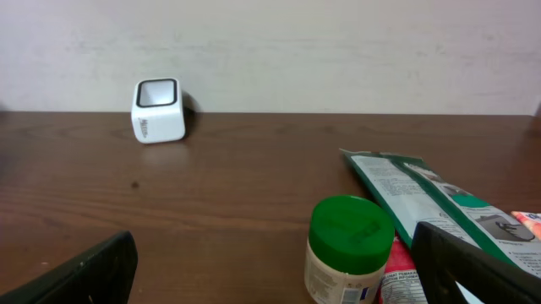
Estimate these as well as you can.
How far to the side of the end effector does the package near (419, 198) lie in inches? No need to be exact.

Right: 6 inches

Given the gripper's current pointing direction, how far ahead of the fingertips is the package near (419, 198) in inches? No need to be exact.

7 inches

How big is the gap between the gripper tips and the jar in inches? No need to be exact.

5 inches

